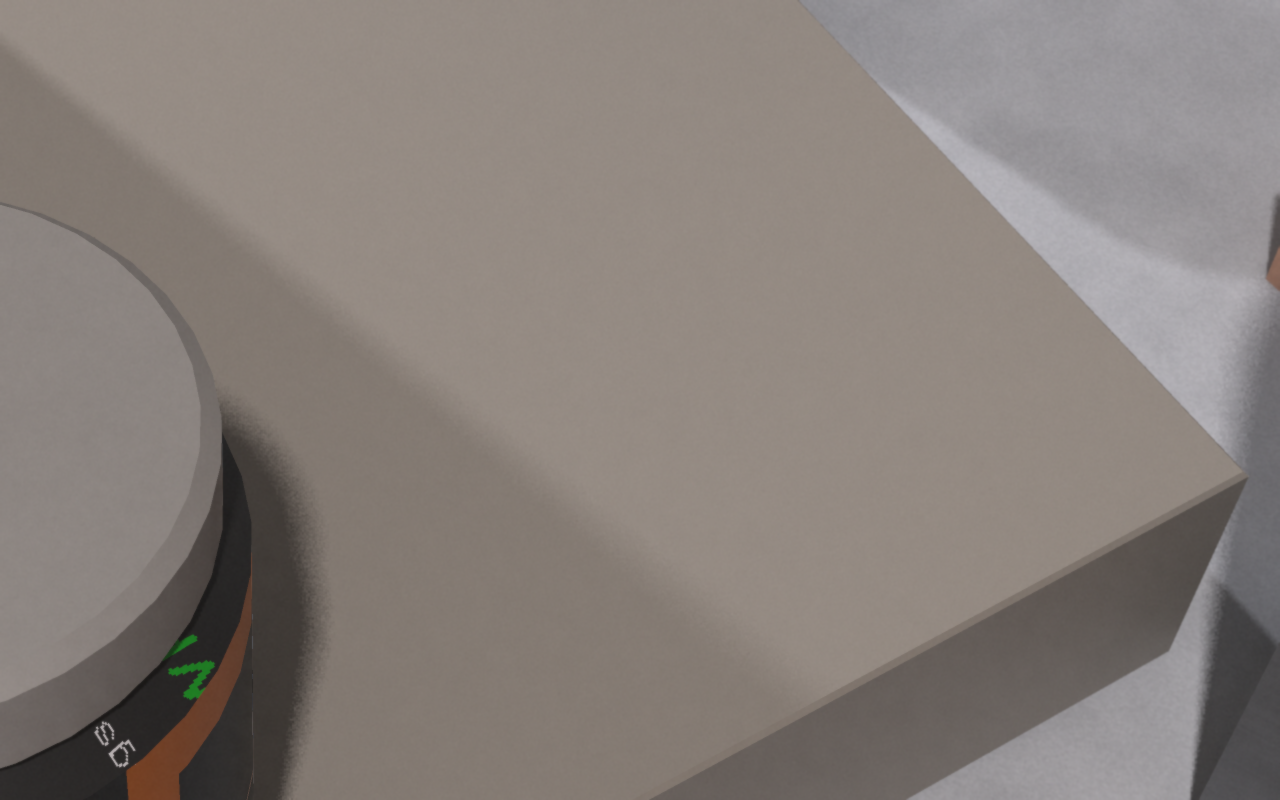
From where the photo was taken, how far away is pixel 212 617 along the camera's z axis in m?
0.28

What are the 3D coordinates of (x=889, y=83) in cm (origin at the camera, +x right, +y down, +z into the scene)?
(4.7, -6.0, 52.8)

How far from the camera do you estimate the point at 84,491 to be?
0.868ft

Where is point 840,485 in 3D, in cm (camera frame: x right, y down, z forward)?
(2.9, 1.2, 40.5)

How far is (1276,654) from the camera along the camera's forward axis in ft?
1.30

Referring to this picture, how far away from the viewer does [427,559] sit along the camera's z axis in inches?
15.33

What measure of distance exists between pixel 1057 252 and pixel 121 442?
0.27 meters

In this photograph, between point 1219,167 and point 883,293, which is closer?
point 883,293

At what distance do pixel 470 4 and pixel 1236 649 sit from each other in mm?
164

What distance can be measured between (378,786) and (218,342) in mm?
79

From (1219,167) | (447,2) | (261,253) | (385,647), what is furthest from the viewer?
(1219,167)

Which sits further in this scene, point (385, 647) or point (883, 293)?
point (883, 293)

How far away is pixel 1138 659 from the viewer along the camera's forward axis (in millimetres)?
446

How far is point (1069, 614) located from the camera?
1.354ft

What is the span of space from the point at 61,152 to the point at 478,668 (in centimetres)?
11.3

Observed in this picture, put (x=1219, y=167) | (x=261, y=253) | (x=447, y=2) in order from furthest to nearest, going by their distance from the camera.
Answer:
(x=1219, y=167)
(x=447, y=2)
(x=261, y=253)

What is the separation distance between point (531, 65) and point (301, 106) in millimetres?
38

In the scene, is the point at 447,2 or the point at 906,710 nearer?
the point at 906,710

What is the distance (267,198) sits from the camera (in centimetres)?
42.8

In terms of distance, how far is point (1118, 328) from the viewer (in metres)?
0.50

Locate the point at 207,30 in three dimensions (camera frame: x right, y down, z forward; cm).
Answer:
(-7.0, -6.0, 44.9)

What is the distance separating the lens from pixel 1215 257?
0.51m

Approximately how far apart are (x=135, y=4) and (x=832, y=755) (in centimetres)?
16.7
